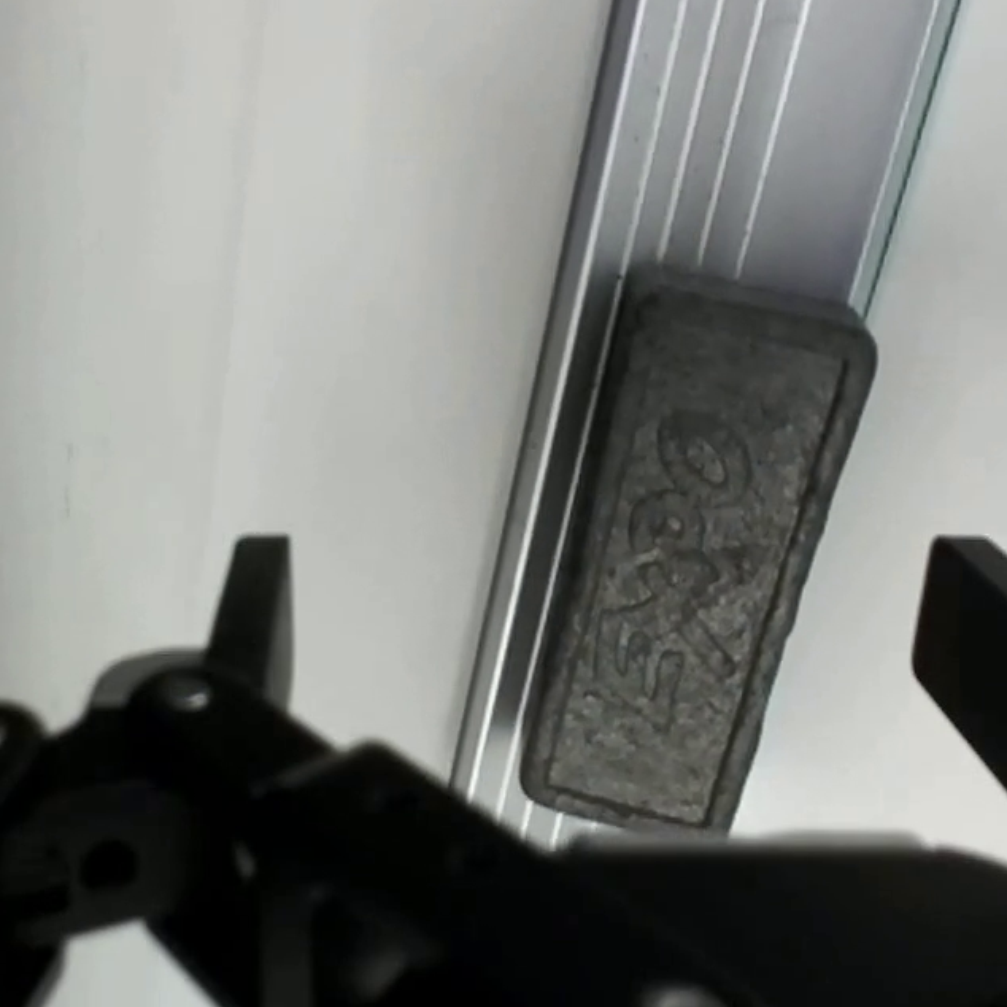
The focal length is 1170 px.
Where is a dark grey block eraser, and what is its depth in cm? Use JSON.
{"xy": [737, 362], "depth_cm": 23.4}
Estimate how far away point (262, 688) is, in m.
0.124
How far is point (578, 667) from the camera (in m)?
0.258
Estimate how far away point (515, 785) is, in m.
0.292
